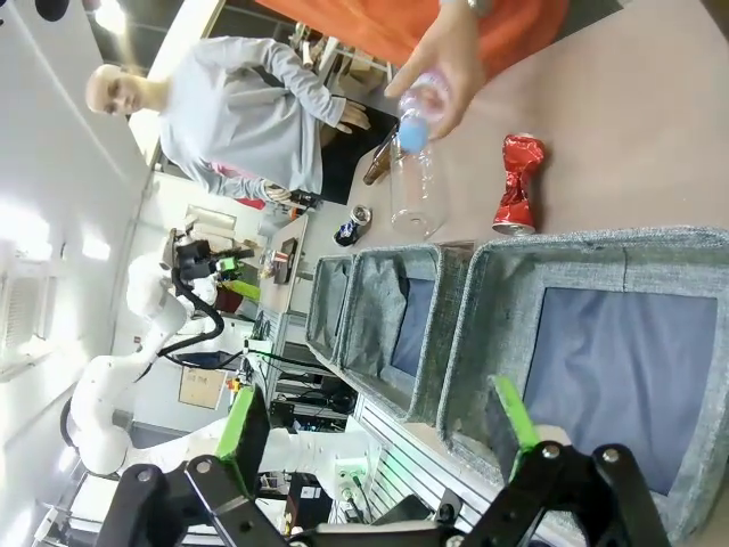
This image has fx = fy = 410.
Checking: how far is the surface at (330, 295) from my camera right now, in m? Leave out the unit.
1.032

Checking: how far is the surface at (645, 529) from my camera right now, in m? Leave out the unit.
0.061

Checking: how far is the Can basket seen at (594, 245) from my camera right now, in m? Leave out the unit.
0.295

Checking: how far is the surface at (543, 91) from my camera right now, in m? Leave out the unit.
0.485

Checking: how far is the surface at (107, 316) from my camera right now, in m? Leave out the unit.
4.106

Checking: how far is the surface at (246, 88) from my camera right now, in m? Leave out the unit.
1.043

